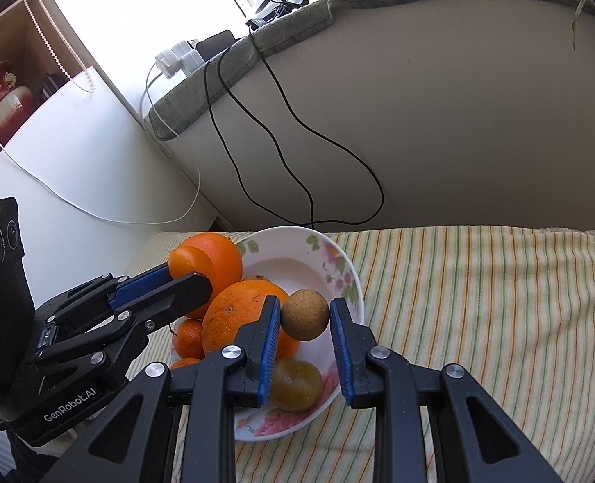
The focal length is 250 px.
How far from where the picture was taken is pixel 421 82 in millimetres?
209

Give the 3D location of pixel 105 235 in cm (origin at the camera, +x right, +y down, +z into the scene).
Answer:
(-38.4, -1.1, 39.5)

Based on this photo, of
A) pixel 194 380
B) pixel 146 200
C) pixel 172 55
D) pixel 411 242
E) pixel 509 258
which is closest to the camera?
pixel 194 380

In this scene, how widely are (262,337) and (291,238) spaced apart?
0.132 m

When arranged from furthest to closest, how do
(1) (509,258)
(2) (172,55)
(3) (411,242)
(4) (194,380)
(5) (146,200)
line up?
(5) (146,200) > (2) (172,55) > (3) (411,242) > (1) (509,258) > (4) (194,380)

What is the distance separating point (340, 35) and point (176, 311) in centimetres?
28.6

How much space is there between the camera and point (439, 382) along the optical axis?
0.208 ft

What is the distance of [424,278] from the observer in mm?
166

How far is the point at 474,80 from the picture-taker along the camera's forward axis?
175mm

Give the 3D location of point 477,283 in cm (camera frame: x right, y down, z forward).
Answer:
(12.4, 2.9, 14.1)

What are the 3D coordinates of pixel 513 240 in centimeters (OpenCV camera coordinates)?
(16.0, -0.1, 13.6)

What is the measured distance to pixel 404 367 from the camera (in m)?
0.069

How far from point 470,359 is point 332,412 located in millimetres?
96

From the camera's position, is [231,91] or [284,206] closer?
[231,91]

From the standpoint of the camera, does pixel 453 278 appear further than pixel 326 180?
No

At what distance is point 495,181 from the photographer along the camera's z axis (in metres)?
0.261

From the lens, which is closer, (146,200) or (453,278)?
(453,278)

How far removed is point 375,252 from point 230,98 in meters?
0.283

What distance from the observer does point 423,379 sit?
66 millimetres

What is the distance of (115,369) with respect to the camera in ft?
0.226

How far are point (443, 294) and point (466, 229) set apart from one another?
58mm

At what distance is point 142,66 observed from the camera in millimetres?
390

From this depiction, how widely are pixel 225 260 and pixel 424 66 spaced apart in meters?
0.273
